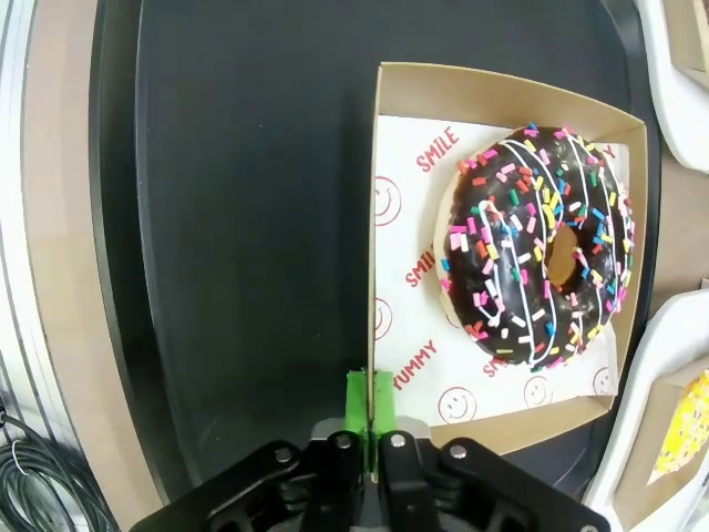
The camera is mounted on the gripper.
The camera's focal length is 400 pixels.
How far into the scene is the black tray at pixel x=244, y=221, counting from the camera? Give it in centimetres. No need to be exact. Number only. -> 14
Depth estimate for point x=267, y=430, please. Give it in centimetres. No need to be exact. Number only. -> 16
Is the shallow brown cardboard holder at pixel x=400, y=255 less than 30 centimeters away from where the picture was taken? -> Yes
What depth does the camera see point x=114, y=73 at? Give it in centimetres. No need to be exact. Number only. -> 11
Is point x=503, y=493 more than 5.2 centimeters from where the picture was taken? -> Yes
